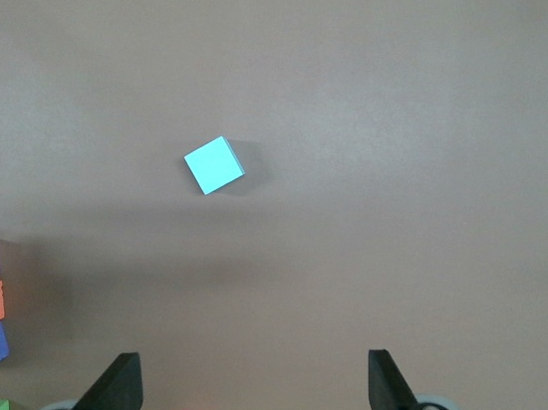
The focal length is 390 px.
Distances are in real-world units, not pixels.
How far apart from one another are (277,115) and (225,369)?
40.9 cm

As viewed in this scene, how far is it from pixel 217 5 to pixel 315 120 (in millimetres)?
216

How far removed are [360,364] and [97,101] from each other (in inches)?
22.68

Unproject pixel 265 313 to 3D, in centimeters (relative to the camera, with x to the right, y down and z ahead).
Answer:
(-1.3, 17.2, 60.5)

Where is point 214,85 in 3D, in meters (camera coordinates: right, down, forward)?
(-0.087, -0.176, 0.571)

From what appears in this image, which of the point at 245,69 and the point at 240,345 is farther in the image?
the point at 240,345

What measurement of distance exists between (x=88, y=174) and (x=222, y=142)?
0.227m

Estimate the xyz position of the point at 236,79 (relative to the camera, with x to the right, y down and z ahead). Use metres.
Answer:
(-0.055, -0.184, 0.570)

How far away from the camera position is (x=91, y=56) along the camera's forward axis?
570 millimetres

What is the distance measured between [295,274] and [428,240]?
213 millimetres

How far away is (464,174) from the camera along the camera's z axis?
1.900ft

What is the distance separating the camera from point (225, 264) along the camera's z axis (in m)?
0.598

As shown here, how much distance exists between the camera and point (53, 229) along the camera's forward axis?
1.956 ft

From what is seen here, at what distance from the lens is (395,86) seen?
22.35 inches

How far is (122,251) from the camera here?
598 mm

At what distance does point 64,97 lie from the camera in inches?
22.69

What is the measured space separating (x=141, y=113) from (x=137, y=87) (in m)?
0.039

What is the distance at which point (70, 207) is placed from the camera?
23.32 inches

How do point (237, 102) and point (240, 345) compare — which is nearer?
point (237, 102)

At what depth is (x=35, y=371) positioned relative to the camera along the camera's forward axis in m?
0.620

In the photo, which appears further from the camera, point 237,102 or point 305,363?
point 305,363
